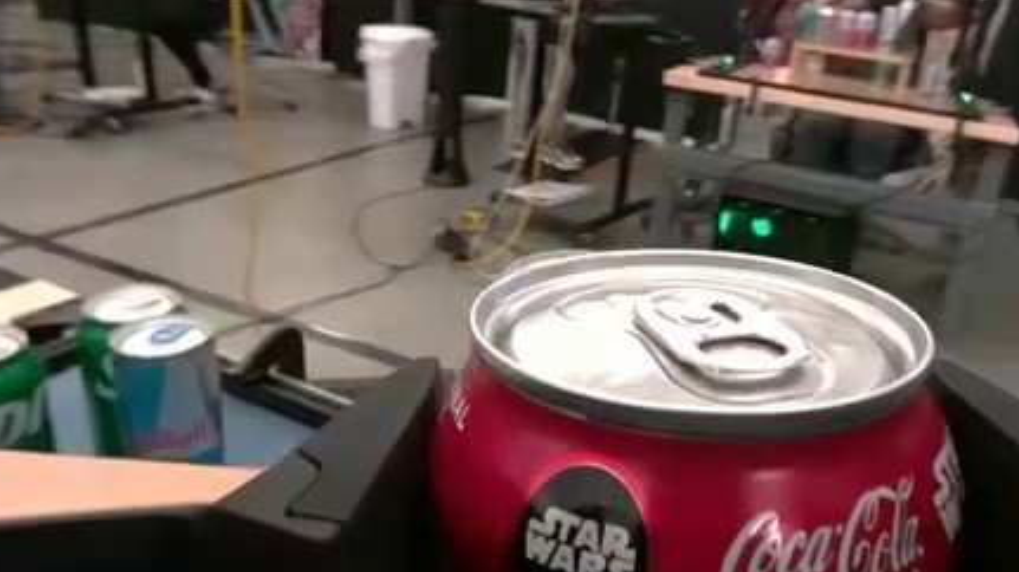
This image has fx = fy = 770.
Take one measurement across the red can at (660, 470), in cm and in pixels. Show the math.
Real span ≈ 5.7 cm
Endpoints: (433, 470), (956, 470)
Apparent span = 956 − 433 = 523 px
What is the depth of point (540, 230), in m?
3.47
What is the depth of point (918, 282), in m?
3.11
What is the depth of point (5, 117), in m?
4.11
